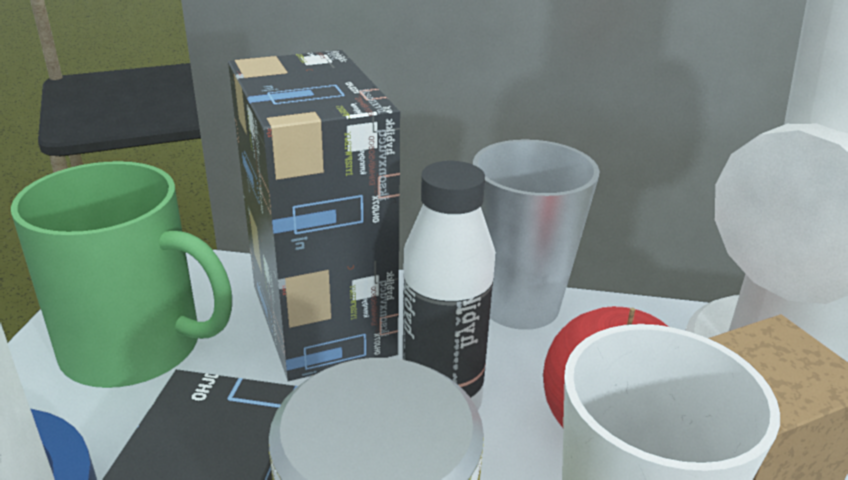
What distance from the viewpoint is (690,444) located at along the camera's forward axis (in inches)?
12.28

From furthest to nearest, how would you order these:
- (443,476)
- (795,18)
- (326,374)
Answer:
(795,18) > (326,374) > (443,476)

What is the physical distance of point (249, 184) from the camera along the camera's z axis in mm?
436

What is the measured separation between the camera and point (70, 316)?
0.401 meters

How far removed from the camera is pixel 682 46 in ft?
2.019

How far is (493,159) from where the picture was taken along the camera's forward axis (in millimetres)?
473

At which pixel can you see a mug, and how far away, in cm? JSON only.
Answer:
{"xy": [116, 273], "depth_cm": 39.1}

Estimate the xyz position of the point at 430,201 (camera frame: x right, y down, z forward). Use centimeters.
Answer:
(0.3, -1.8, 35.0)

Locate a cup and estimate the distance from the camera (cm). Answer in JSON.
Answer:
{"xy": [534, 225], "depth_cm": 42.9}

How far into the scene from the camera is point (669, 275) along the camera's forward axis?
0.729 metres

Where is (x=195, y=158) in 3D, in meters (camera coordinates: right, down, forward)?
(-0.753, -0.269, 2.487)

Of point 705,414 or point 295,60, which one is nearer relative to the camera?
point 705,414

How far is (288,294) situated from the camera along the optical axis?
0.403 m

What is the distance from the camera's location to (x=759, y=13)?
593 millimetres

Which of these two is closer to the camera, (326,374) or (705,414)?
(326,374)

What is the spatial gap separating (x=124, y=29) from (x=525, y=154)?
365.9 centimetres

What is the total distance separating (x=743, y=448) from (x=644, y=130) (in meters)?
0.421

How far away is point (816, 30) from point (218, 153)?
1.811 feet

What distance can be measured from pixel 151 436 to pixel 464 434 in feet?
0.587
